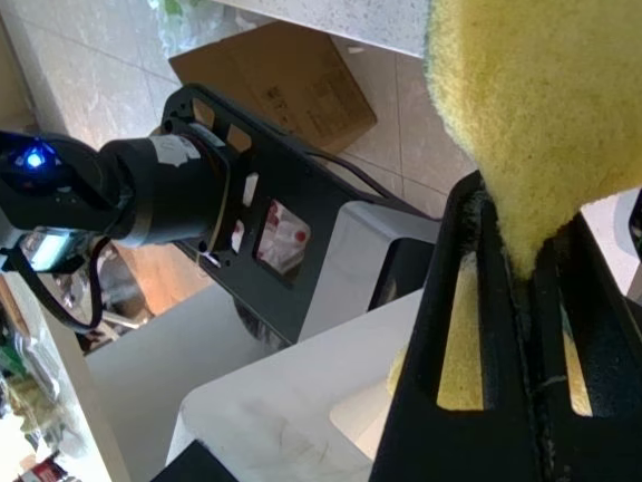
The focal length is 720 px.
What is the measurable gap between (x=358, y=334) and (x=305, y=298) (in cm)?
20.0

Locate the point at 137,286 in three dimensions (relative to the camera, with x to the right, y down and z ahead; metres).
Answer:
(-0.875, 0.217, 3.715)

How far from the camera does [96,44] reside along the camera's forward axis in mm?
2619

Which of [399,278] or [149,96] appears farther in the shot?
[149,96]

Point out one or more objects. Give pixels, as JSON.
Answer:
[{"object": "sponge", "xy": [583, 21]}]

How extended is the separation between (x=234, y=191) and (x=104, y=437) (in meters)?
1.069

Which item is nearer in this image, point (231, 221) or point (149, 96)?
point (231, 221)

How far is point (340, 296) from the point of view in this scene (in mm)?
543

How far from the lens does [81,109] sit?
9.680 feet

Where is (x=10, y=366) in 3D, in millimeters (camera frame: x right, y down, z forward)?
(-625, 255, 1600)

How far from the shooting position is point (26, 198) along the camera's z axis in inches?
18.81

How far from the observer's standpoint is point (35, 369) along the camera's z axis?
1.551m

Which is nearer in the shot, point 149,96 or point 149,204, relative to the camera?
point 149,204

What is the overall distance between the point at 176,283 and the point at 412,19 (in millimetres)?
2931

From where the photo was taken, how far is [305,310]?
57.1 centimetres

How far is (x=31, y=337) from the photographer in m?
1.494

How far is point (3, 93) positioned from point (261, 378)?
3.417 metres

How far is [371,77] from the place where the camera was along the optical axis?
1.694 metres
